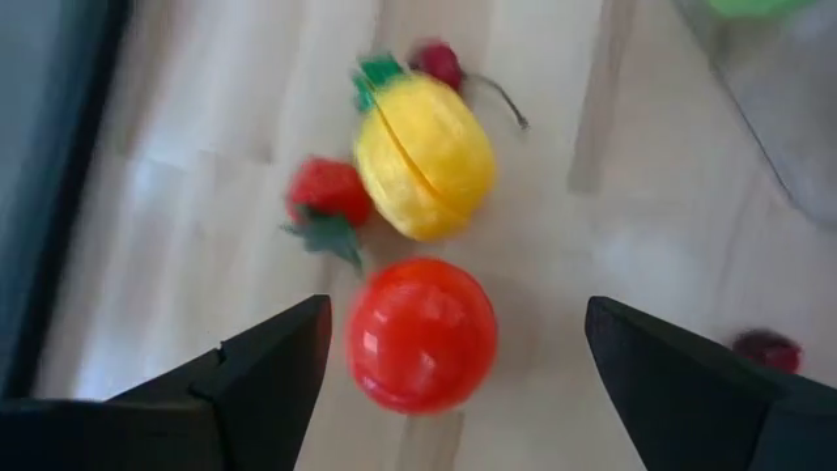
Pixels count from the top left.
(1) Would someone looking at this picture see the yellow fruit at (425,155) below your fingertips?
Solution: No
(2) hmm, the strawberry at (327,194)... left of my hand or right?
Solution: left
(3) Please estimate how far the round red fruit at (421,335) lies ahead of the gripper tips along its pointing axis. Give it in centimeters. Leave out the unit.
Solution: 1.4
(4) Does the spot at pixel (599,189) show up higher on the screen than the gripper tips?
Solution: Yes
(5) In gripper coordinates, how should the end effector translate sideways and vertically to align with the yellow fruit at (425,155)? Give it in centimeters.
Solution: left by 0.9 and up by 3.4
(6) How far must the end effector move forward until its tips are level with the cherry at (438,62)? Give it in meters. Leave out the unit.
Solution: 0.090
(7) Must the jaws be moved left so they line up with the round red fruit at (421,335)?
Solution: Yes
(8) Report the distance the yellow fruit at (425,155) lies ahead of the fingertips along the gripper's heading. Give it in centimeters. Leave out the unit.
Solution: 4.2
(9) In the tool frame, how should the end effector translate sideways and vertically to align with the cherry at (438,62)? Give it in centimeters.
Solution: left by 0.4 and up by 6.5
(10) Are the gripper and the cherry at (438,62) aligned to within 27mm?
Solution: No
